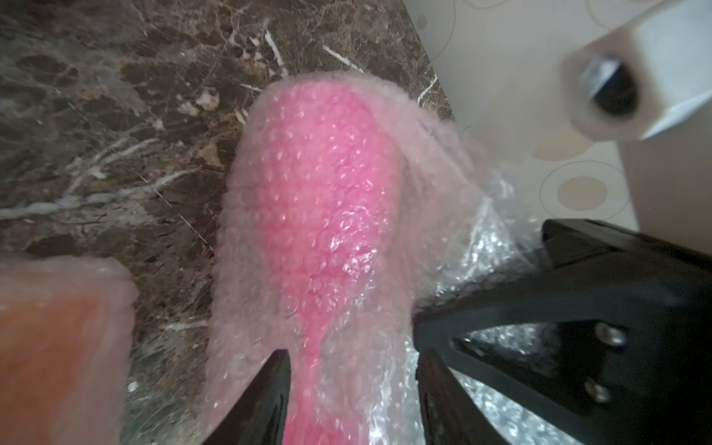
- 2.4 in forward along the gripper axis — would that still leave it short of the bubble wrap sheet at x=335, y=209?
- No.
- Looking through the wrist camera, do I go up or down to face the bubble wrap sheet at x=335, y=209 head-on? Answer in a sentence.
- To line up on the bubble wrap sheet at x=335, y=209, the camera view shows the gripper should go up.
